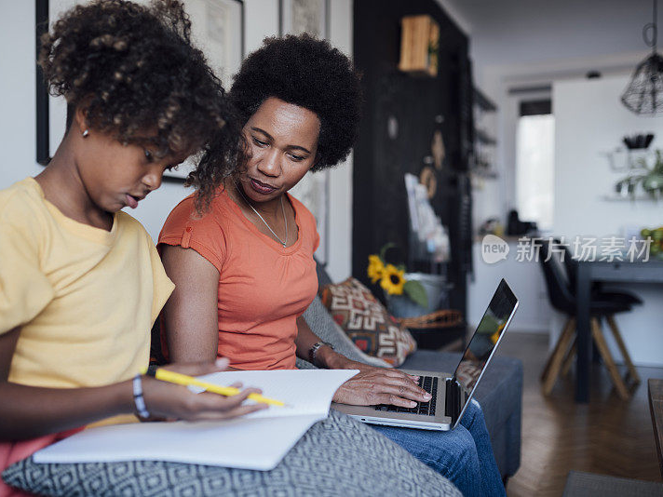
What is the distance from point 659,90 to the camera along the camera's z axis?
4.48m

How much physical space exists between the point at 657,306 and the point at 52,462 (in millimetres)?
4750

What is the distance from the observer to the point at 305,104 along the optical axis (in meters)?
1.44

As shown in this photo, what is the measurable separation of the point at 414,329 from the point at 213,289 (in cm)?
194

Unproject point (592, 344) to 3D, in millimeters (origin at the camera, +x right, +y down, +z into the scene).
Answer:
(2000, 739, 4814)

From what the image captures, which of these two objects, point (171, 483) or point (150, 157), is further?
point (150, 157)

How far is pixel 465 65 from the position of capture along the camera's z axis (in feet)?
17.4

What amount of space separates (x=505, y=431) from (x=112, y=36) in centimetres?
191

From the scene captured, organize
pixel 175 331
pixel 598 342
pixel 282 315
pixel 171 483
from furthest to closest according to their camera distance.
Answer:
pixel 598 342 → pixel 282 315 → pixel 175 331 → pixel 171 483

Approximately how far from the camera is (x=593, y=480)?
2.23m

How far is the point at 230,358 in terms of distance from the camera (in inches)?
52.0

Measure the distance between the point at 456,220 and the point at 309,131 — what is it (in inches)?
164

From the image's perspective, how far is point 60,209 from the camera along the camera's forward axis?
862 mm

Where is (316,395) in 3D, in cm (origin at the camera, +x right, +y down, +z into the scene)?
(-2, 22, 95)

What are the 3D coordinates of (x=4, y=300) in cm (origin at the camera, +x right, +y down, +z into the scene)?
(-38, 6, 72)

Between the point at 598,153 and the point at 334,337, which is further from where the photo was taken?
the point at 598,153

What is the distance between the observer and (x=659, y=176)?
14.8ft

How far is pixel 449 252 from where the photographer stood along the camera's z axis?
17.1ft

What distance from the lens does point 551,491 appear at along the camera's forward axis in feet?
7.51

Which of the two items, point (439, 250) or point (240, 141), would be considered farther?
point (439, 250)

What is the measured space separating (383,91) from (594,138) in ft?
6.53

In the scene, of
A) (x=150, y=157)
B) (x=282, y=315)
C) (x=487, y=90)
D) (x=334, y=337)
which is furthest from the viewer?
(x=487, y=90)

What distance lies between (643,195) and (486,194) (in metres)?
2.00
